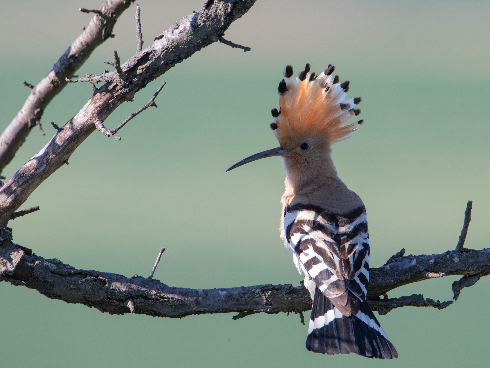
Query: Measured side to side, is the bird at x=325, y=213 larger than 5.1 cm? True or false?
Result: True
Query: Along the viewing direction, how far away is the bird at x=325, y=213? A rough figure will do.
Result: Close to 53 cm.
